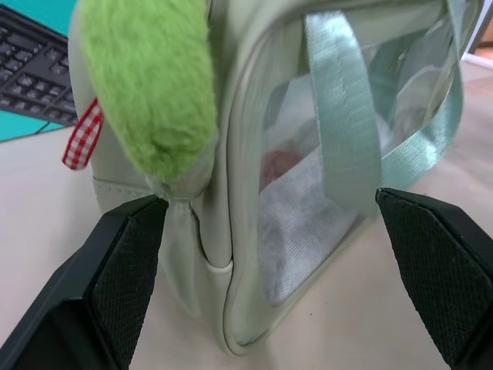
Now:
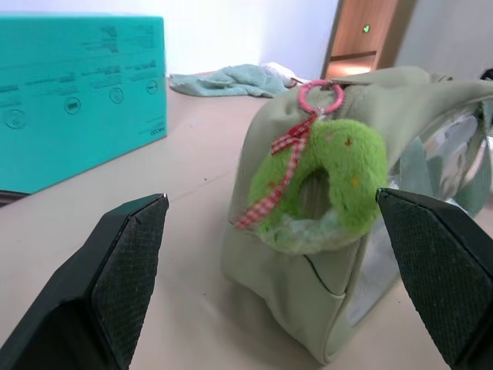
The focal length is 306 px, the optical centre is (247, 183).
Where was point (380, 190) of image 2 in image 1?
on the gripper
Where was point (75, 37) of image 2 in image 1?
out of view
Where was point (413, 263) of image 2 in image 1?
on the gripper
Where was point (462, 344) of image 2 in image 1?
on the gripper
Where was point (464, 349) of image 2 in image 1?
on the gripper
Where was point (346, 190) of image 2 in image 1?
moved
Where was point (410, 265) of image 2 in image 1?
on the gripper
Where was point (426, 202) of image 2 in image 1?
on the gripper
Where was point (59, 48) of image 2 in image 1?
out of view
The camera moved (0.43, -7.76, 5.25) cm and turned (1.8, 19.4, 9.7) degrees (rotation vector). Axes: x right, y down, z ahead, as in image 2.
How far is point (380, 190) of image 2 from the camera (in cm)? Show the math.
Same point in image 1: it moves with the camera, so can't triangulate
Depth by eye ≈ 10.4 cm
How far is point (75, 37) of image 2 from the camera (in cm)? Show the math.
Same point in image 1: out of view, so can't triangulate
Depth by eye ≈ 28.7 cm
